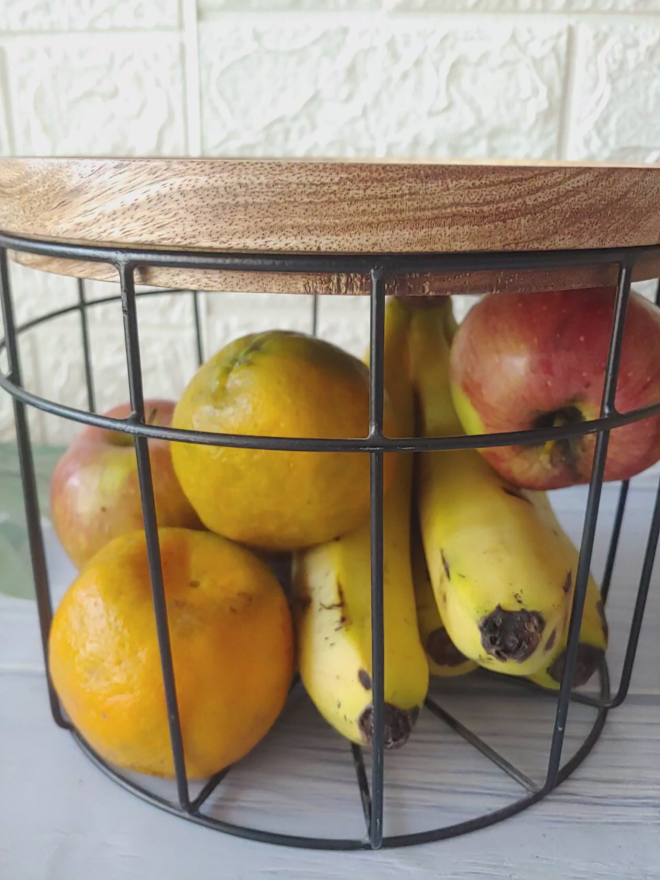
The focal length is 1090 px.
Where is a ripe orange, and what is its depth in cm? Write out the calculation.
Location: (202, 651)
Endpoints: (58, 692), (288, 613)
Size in the image = √((288 − 58)² + (692 − 613)²) = 243 px
Physical size ≈ 7.4 cm
Distance = focal length × physical size ÷ size in the image = 1090 × 7.4 ÷ 243 = 33.2 cm
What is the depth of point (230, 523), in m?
0.345
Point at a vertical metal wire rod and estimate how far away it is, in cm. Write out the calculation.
Location: (377, 560)
Endpoints: (373, 269), (377, 846)
Size in the image = √((377 − 373)² + (846 − 269)²) = 577 px
Physical size ≈ 15.7 cm
Distance = focal length × physical size ÷ size in the image = 1090 × 15.7 ÷ 577 = 29.7 cm
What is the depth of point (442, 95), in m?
0.586
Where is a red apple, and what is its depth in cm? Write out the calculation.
Location: (113, 486)
Endpoints: (59, 537), (173, 410)
Size in the image = √((173 − 59)² + (537 − 410)²) = 171 px
Physical size ≈ 6.4 cm
Distance = focal length × physical size ÷ size in the image = 1090 × 6.4 ÷ 171 = 40.8 cm
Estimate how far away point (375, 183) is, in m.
0.261
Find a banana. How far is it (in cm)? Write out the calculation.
Location: (349, 596)
Endpoints: (353, 741), (395, 305)
Size in the image = √((395 − 353)² + (741 − 305)²) = 438 px
Physical size ≈ 14.0 cm
Distance = focal length × physical size ÷ size in the image = 1090 × 14.0 ÷ 438 = 34.8 cm
